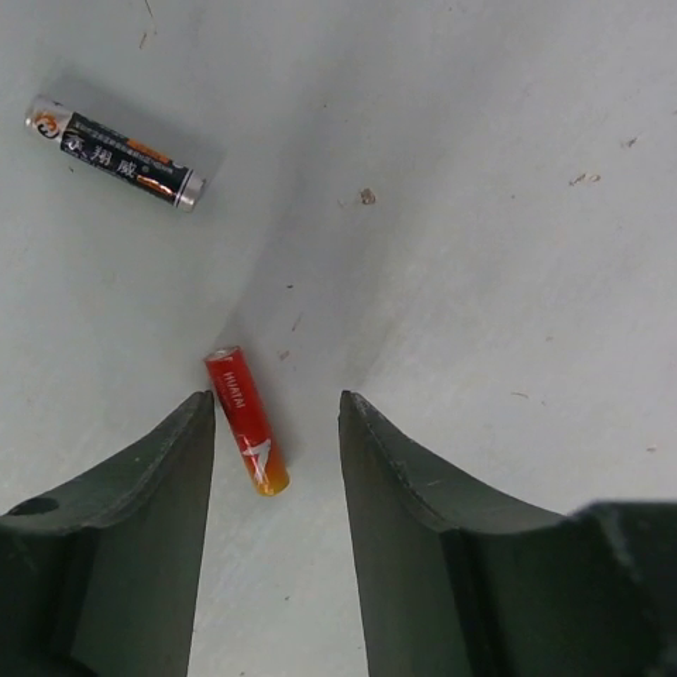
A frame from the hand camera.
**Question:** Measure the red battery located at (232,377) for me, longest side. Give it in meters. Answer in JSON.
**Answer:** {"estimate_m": 0.043}

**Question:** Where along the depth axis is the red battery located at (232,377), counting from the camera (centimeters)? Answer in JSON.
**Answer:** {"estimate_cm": 14.5}

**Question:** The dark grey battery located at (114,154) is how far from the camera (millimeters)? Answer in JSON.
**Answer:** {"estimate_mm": 126}

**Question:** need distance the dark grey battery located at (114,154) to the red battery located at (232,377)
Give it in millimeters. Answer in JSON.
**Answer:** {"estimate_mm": 61}

